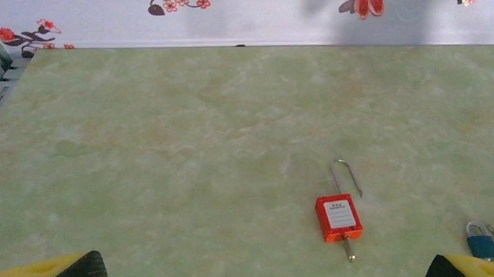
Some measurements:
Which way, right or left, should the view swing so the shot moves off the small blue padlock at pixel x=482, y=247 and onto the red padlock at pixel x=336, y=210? left
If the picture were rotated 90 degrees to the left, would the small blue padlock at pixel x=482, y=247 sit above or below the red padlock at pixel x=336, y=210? above
